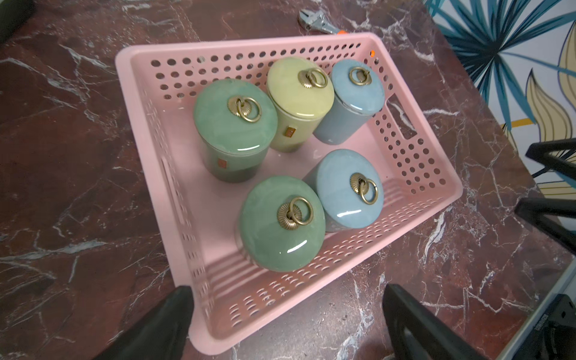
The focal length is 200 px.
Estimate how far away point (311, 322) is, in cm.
24.1
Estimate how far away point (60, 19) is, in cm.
25.9
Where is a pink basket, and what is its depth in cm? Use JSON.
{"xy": [166, 80], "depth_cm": 22.6}
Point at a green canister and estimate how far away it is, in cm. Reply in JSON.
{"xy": [235, 113], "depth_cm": 18.3}
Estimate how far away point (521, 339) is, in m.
0.322
